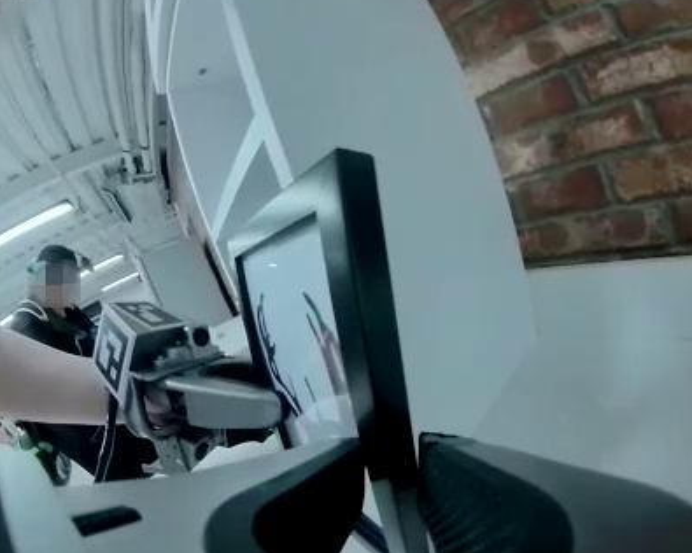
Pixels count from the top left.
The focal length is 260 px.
From the camera, how far is the spot at pixel <197, 195>, in cm? Roughly is fine. Reply in plain English.
Answer: The spot at pixel <197, 195> lies at roughly 34 cm from the camera.
Estimate the camera's range to the spot at pixel <580, 154>. Answer in cm. Roughly is fine. Reply in plain English.
Answer: Relative to the camera, the spot at pixel <580, 154> sits at a depth of 23 cm.
need distance the spot at pixel <282, 112> to the spot at pixel <274, 235>
Answer in cm. Roughly is fine. Reply in plain English.
Answer: The distance of the spot at pixel <282, 112> from the spot at pixel <274, 235> is about 6 cm.
So how far away from us is the spot at pixel <282, 112> in this picture, in cm? Roughly is fine. Reply in plain English.
Answer: Measured from the camera, the spot at pixel <282, 112> is 12 cm away.
how far past the spot at pixel <274, 235> is the spot at pixel <435, 203>, depth-wise
Answer in cm. Roughly is fine. Reply in plain English.
Answer: From the viewpoint, the spot at pixel <435, 203> is farther than the spot at pixel <274, 235> by approximately 3 cm.
What's the camera's distance to the spot at pixel <272, 247>, in cm? Roughly is fine. Reply in plain English.
Answer: By my estimate, the spot at pixel <272, 247> is 15 cm from the camera.
The spot at pixel <197, 195> and the spot at pixel <580, 154>: distance, in cm? Roughly is fine. Reply in plain English.
Answer: The distance from the spot at pixel <197, 195> to the spot at pixel <580, 154> is 48 cm.
What's the straight distance from the spot at pixel <435, 203> over to the spot at pixel <256, 270>, in cm? Roughly is fine. Reply in plain English.
Answer: Straight-line distance, the spot at pixel <435, 203> to the spot at pixel <256, 270>: 13 cm.
